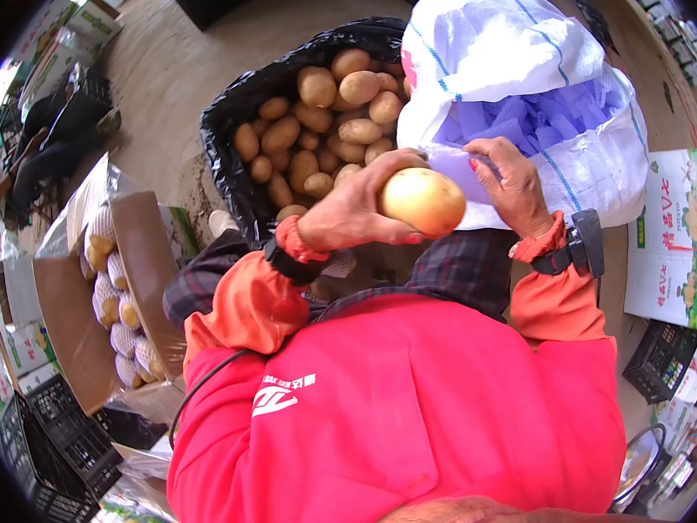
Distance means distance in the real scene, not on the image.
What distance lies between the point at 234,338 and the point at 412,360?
17.0cm

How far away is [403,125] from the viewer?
0.970 ft

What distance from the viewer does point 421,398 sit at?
0.561 ft

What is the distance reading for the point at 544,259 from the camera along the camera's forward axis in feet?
0.74

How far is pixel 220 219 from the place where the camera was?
2.439 feet

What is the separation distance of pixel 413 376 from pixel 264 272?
0.16 m

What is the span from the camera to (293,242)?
0.789ft

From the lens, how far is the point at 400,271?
712mm

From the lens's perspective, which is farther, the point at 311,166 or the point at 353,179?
the point at 311,166

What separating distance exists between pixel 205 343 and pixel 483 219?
405 mm

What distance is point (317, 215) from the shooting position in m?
0.24

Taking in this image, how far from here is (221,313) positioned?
0.25m

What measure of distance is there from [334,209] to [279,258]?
6.9cm

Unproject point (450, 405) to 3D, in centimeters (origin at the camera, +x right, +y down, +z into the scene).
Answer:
(7.1, 10.2, 16.0)

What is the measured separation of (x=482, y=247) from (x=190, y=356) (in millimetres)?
437

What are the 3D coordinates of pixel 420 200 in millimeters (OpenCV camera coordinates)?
(60, -51, 212)

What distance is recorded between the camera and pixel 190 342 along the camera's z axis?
24.3 cm

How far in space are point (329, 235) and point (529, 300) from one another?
9.23 inches

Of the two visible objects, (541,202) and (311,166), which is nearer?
(541,202)

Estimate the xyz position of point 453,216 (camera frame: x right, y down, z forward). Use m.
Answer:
(0.088, -0.038, 0.211)
